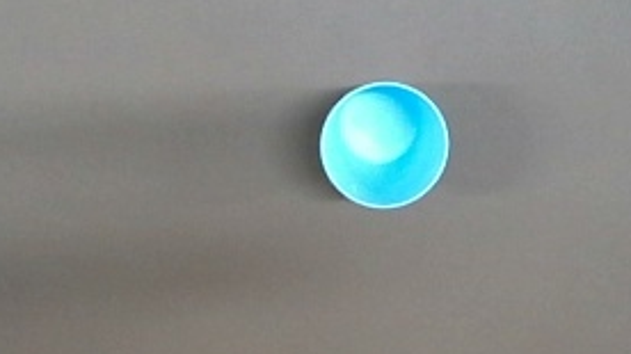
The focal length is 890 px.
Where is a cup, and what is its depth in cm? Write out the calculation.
Location: (387, 135)
Endpoints: (321, 146), (449, 146)
Span in the image = 449 - 321 = 128 px
Actual span: about 8.5 cm
Depth = focal length * actual span / span in the image = 890 * 8.5 / 128 = 59.1 cm
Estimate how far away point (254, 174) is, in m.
0.621
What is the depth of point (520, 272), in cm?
63.1
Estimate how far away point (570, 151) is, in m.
0.613
